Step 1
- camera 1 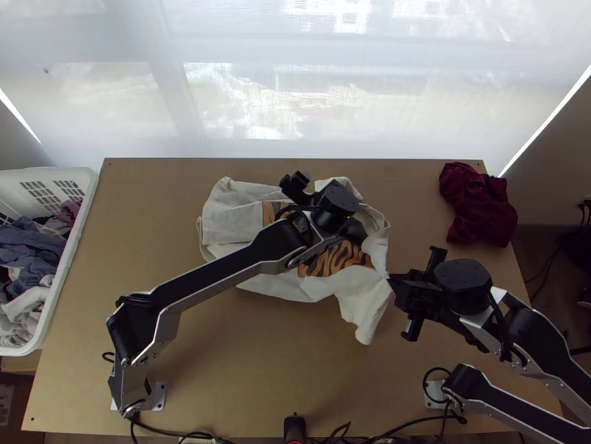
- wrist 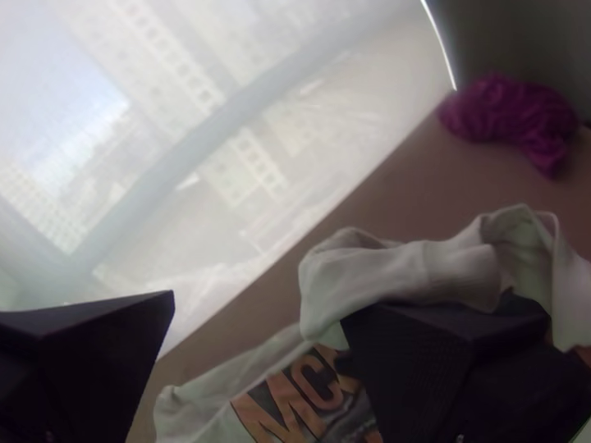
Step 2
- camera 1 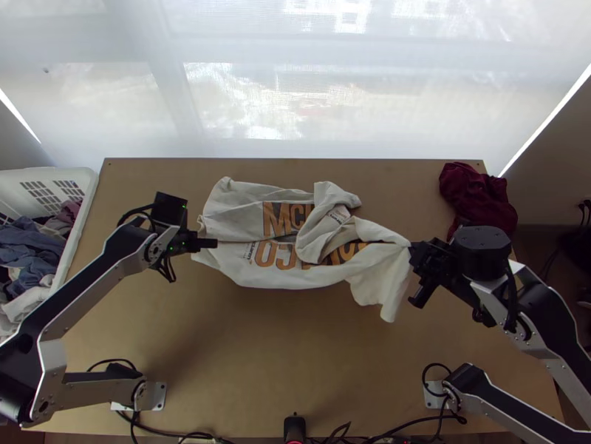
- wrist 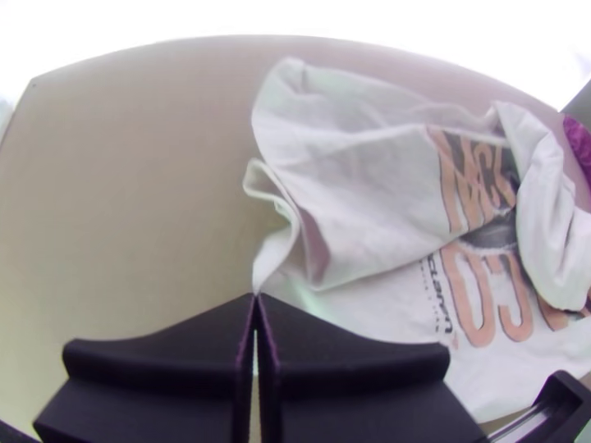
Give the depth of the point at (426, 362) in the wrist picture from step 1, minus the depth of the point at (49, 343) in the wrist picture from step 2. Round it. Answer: -10 cm
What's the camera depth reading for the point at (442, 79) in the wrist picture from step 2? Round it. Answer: 33 cm
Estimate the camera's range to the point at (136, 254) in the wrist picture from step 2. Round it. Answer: 20 cm
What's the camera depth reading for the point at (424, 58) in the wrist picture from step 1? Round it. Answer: 71 cm
